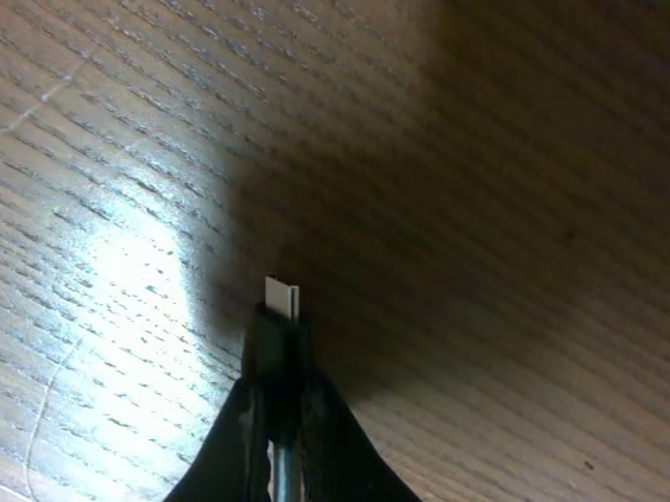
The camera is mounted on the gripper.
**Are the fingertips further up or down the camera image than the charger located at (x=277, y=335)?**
down

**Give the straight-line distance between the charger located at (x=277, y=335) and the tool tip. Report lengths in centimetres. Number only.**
1.9

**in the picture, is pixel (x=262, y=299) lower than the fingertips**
no

